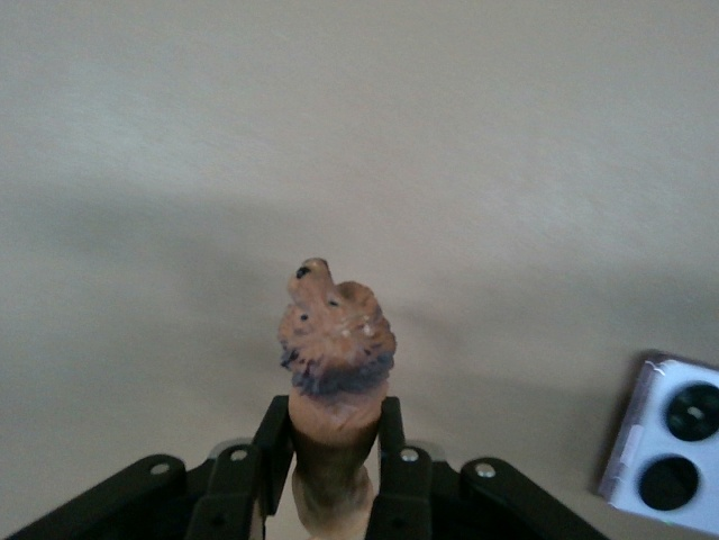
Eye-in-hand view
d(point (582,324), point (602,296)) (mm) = 17
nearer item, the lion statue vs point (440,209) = lion statue
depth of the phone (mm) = 213
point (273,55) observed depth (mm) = 215
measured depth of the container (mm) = no container in view
